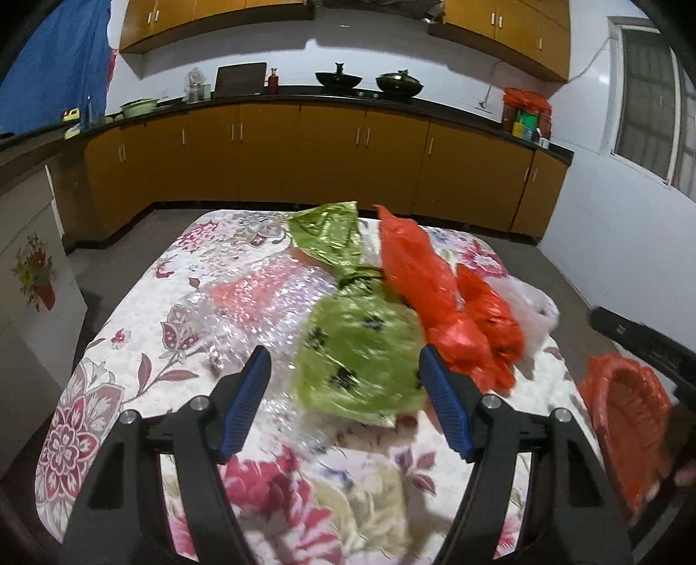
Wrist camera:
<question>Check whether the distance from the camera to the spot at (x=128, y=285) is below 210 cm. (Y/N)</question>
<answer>Y</answer>
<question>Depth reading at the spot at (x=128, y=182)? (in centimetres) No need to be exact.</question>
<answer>About 122 cm</answer>
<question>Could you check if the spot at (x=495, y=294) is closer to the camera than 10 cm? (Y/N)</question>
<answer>N</answer>
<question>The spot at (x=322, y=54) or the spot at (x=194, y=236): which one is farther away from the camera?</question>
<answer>The spot at (x=322, y=54)</answer>
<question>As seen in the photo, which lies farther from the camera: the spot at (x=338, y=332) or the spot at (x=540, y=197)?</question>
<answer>The spot at (x=540, y=197)</answer>
